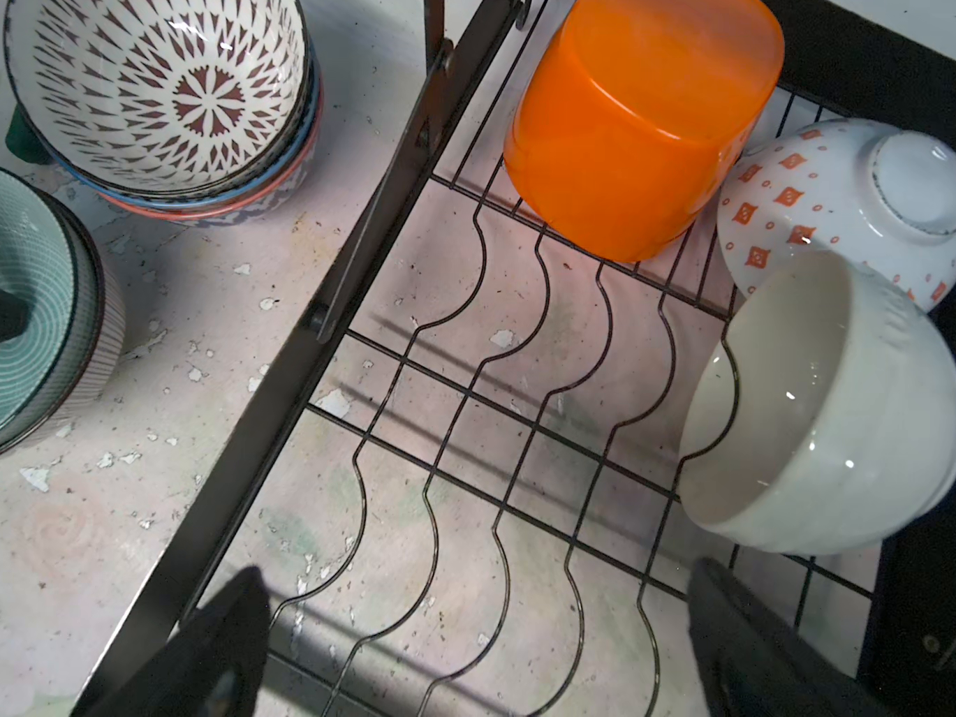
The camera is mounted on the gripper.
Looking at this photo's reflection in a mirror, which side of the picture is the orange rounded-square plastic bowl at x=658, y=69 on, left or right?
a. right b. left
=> b
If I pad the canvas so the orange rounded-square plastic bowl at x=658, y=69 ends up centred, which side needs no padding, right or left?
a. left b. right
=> a
